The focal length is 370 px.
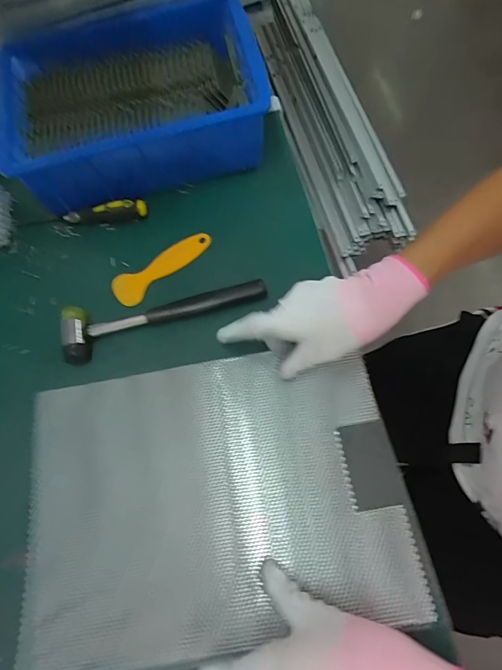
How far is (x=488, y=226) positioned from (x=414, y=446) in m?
0.271

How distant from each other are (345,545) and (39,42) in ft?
2.169

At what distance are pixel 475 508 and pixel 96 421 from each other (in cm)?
43.9

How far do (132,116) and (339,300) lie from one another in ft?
1.116

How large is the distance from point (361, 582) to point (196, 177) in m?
0.451

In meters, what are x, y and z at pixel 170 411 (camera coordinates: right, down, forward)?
(-0.081, 0.077, 0.366)

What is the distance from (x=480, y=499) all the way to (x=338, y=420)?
232mm

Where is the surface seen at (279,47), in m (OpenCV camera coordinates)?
(0.056, -0.577, 0.774)

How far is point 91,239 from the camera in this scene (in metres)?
0.445

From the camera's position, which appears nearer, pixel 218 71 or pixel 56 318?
pixel 56 318

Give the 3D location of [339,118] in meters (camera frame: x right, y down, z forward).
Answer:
(0.153, -0.374, 0.663)

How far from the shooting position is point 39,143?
43.6 cm

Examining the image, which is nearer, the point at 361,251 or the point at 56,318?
the point at 56,318

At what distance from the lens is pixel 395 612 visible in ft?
0.948

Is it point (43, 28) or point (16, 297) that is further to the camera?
point (43, 28)

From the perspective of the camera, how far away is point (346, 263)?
60.1 centimetres

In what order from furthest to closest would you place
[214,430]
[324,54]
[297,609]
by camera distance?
[324,54]
[214,430]
[297,609]

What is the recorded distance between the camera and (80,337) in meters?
0.381

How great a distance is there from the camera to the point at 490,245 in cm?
33.8

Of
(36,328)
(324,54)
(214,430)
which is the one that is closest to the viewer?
(214,430)

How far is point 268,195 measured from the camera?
480mm

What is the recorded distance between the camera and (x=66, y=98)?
1.497 feet

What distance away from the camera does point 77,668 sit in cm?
26.7
